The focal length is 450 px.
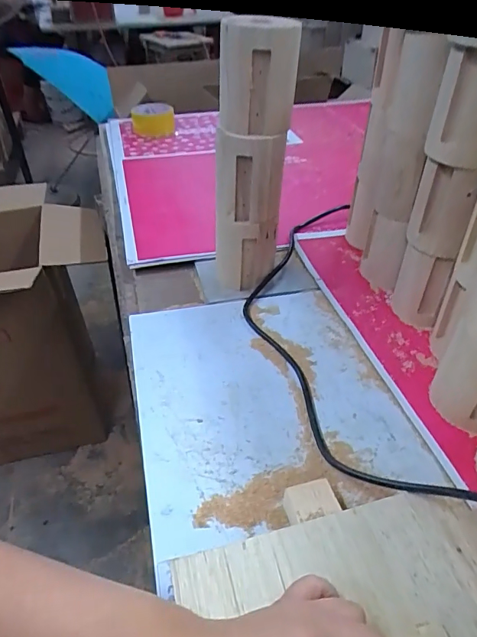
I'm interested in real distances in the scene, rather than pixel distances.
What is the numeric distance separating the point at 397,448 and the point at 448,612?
15.2cm

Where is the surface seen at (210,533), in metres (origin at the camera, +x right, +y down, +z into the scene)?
(-0.022, 0.170, 0.359)

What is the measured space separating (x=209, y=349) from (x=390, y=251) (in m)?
0.28

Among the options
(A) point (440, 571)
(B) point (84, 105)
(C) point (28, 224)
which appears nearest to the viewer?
(A) point (440, 571)

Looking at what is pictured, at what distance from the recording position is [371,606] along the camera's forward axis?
0.29m

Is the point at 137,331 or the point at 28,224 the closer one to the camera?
the point at 137,331

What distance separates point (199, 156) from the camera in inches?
41.38

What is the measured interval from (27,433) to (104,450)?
0.684 feet

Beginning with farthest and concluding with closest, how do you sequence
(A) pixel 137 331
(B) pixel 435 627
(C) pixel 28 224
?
(C) pixel 28 224
(A) pixel 137 331
(B) pixel 435 627

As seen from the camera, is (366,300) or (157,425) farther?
(366,300)

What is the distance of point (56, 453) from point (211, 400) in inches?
35.55

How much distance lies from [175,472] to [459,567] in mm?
228

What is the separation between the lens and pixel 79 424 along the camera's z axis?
1114mm

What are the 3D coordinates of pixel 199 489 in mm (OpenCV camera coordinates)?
(-34, 145, 386)

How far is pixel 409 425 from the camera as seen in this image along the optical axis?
444mm

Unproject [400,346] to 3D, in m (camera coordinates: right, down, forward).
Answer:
(0.190, 0.032, 0.533)

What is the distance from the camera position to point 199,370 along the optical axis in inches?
19.51

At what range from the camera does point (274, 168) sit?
531 millimetres

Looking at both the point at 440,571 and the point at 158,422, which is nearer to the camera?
the point at 440,571

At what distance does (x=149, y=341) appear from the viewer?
53.6 cm

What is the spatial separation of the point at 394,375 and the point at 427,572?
0.23 m

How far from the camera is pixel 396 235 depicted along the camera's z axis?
1.921 ft

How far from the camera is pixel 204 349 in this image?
0.52 m
